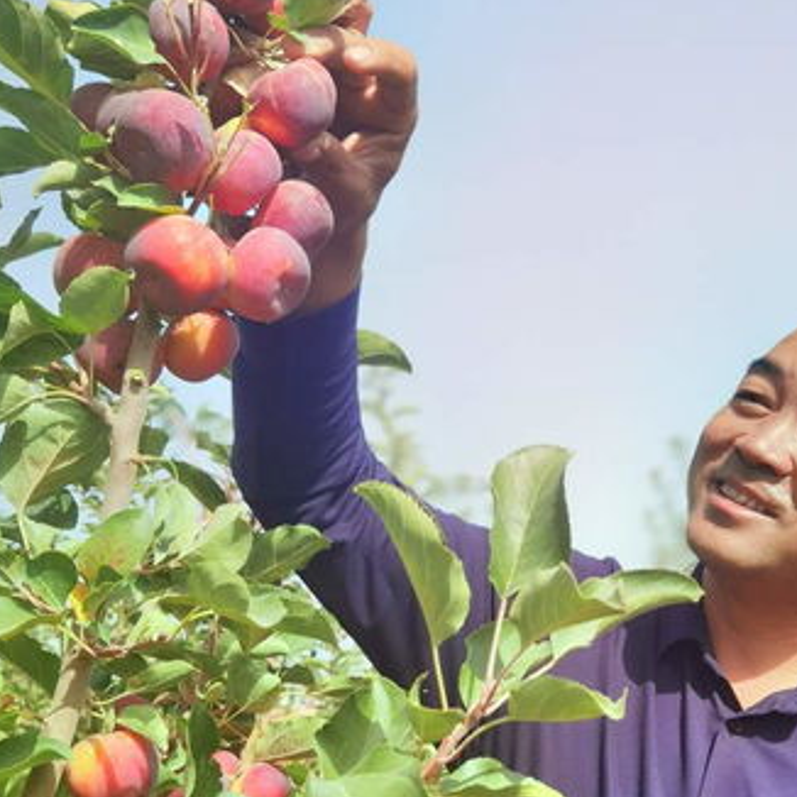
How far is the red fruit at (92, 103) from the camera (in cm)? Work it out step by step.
Edge pixels: (108, 82), (85, 127)
Actual span ≈ 3.3 cm
Span in pixels = √((108 − 85)² + (127 − 82)²) = 51 px
Focal length ≈ 1640 px
Distance from the camera = focal length × actual span ÷ span in pixels = 1640 × 3.3 ÷ 51 = 106.1 cm
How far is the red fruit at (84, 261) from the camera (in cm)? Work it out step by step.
Edge pixels: (52, 277), (122, 246)
Actual span ≈ 5.1 cm
Span in pixels = √((122 − 52)² + (277 − 246)²) = 77 px
Distance from the camera = focal length × actual span ÷ span in pixels = 1640 × 5.1 ÷ 77 = 108.6 cm
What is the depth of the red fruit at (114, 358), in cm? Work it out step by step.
Edge pixels: (78, 362), (157, 336)
Actual span ≈ 5.5 cm
Span in pixels = √((157 − 78)² + (362 − 336)²) = 83 px
Distance from the camera = focal length × actual span ÷ span in pixels = 1640 × 5.5 ÷ 83 = 108.7 cm
